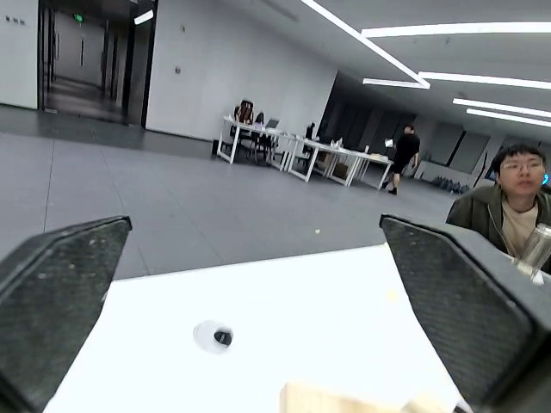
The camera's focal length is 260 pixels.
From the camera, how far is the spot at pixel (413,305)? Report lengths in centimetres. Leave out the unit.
7.9
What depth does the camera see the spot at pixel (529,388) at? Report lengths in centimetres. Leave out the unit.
4.4
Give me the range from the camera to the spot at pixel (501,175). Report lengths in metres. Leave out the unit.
1.062
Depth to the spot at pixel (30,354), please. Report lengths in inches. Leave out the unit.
2.2
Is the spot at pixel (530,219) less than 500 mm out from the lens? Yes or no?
no
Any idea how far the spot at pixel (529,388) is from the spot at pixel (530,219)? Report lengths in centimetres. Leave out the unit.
140.9
